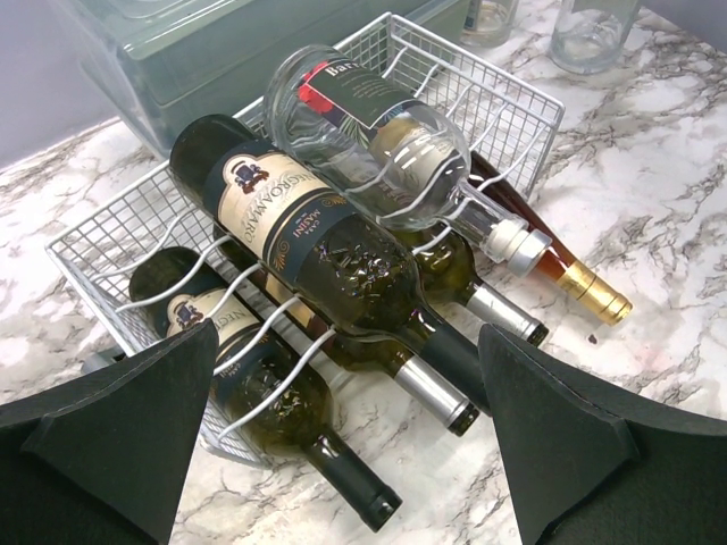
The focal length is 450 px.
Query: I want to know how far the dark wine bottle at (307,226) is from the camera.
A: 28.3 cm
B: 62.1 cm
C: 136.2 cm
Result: A
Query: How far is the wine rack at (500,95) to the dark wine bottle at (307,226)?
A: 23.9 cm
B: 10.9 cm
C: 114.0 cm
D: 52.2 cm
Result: A
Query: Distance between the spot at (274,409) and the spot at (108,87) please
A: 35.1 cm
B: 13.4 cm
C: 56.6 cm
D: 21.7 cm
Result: A
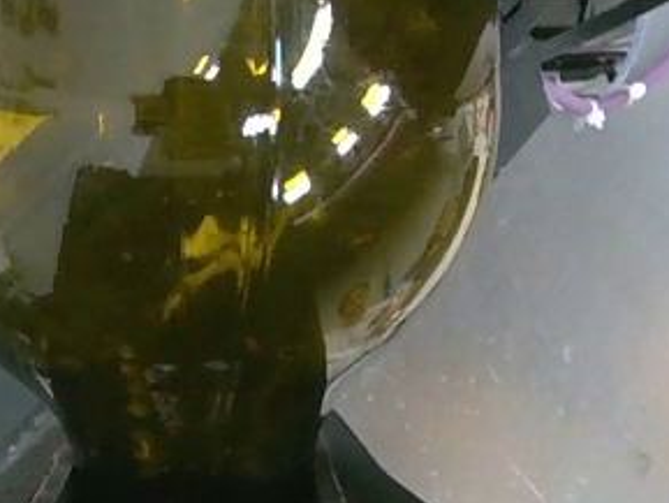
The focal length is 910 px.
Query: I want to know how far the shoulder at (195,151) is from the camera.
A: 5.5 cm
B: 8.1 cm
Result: B
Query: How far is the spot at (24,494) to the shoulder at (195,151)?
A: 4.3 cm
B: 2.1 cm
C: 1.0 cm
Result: A
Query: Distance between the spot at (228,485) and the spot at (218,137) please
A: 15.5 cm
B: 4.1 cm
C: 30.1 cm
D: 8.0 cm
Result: B
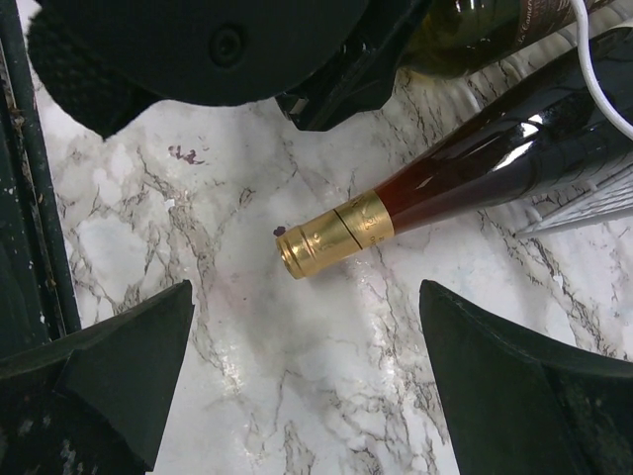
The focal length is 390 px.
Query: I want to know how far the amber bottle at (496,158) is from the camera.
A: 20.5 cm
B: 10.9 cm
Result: A
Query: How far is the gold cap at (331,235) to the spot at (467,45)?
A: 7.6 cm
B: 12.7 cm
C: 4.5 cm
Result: B
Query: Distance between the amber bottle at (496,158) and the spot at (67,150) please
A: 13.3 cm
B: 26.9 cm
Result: B
